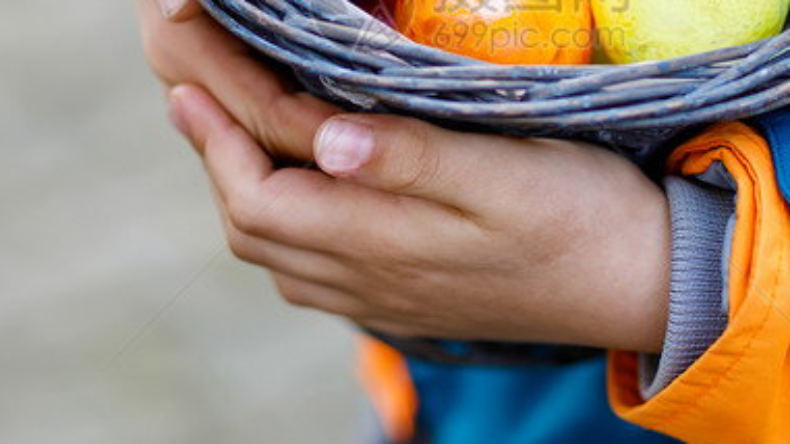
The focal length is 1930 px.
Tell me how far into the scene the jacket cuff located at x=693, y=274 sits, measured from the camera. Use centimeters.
Approximately 43 cm
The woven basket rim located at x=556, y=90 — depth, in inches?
Approximately 16 in
